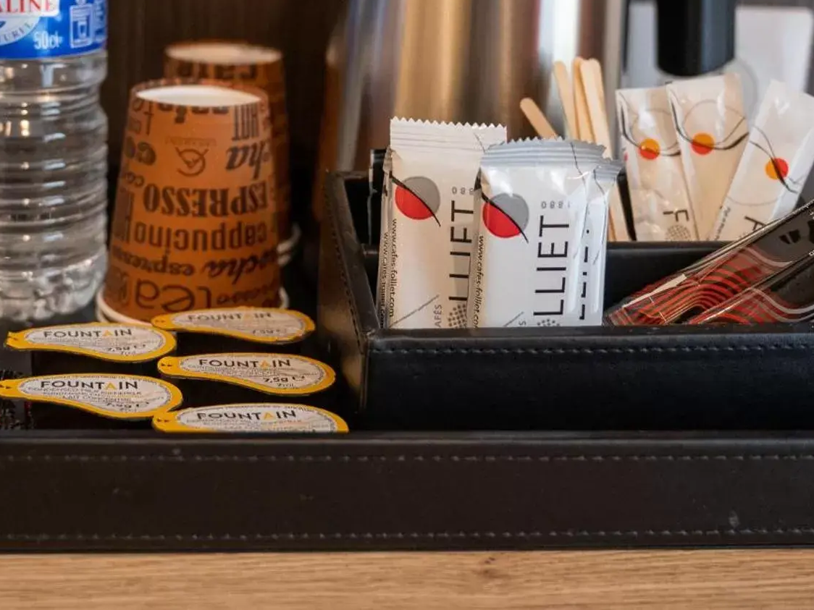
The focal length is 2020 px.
Operator: What's the camera's distance to the wrapped sugar stick @ (794, 231) (mm)? No need to be exact.
Robot: 710 mm
Operator: From the wrapped sugar stick @ (794, 231), how far is the paper coffee cup @ (193, 202) (mm)? No need to be exact.
Robot: 233 mm
Operator: Quick one: depth of the surface at (135, 64) (mm)? No need to be exact.
Robot: 954 mm
Operator: Using depth, how far is the surface at (777, 396) from the small black compartment tray @ (592, 357) (mm)? No need to be exact.
Robot: 65 mm
Operator: What is the distance between the camera and the paper coffee cup @ (193, 202) (mm)? No need to be exact.
Robot: 802 mm
Operator: What's the range from the camera to the surface at (777, 396) (mm)? No need to be exact.
Robot: 677 mm
